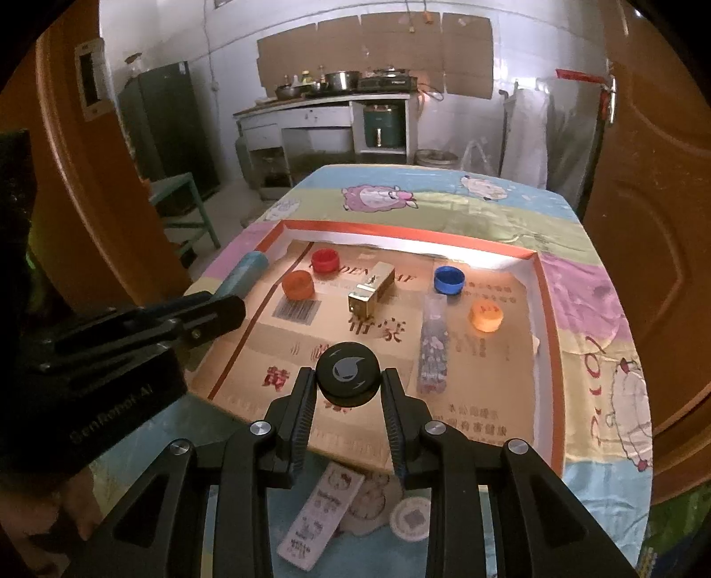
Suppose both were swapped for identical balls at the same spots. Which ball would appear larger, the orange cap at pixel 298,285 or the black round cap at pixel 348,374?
the black round cap
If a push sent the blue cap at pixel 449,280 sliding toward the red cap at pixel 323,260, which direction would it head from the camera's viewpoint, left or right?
left
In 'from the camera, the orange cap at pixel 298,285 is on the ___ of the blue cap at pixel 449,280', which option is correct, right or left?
left
